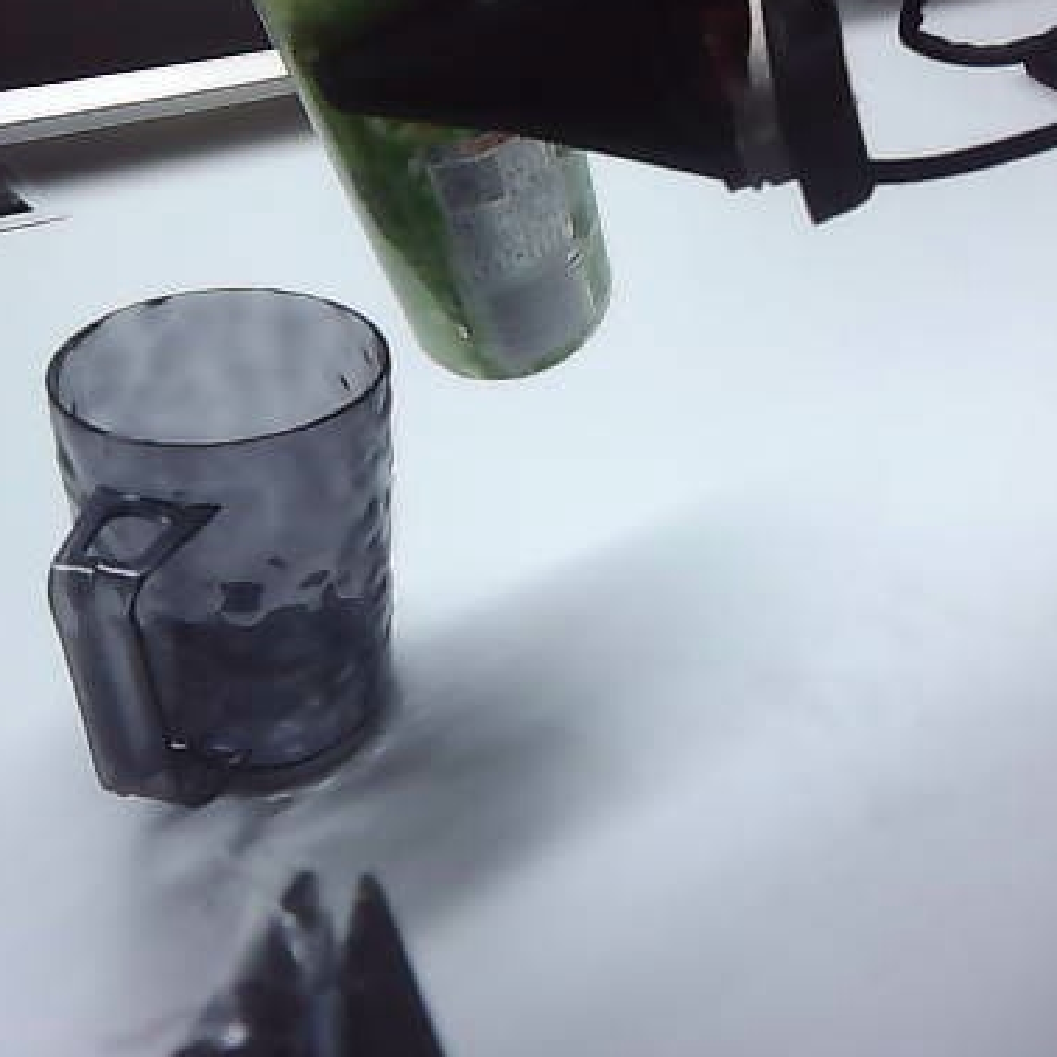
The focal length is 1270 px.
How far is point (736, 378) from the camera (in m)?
0.474
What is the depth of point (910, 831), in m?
0.288
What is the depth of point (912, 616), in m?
0.354
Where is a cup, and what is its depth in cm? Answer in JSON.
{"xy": [222, 583], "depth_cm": 26.2}
